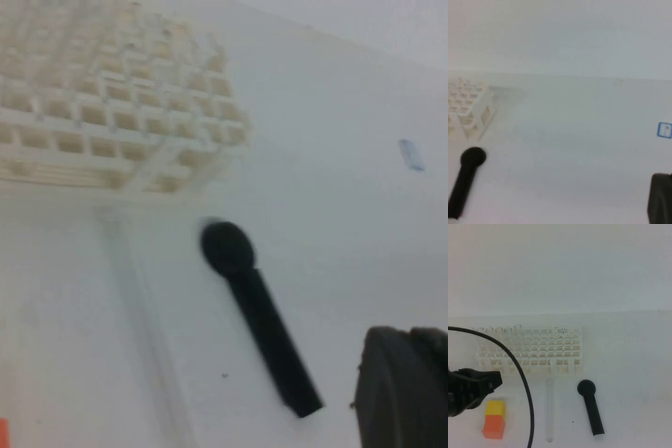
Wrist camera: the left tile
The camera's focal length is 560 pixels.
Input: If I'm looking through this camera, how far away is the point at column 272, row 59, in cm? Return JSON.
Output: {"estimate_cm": 48.1}
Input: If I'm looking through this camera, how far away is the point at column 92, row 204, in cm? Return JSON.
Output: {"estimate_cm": 31.2}
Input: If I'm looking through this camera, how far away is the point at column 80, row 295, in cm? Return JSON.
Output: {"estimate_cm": 28.2}
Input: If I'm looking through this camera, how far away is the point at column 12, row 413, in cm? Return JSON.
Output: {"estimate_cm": 24.2}
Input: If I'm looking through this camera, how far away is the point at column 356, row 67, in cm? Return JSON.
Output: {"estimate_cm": 54.4}
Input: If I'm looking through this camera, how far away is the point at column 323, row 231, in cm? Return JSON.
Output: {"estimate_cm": 40.5}
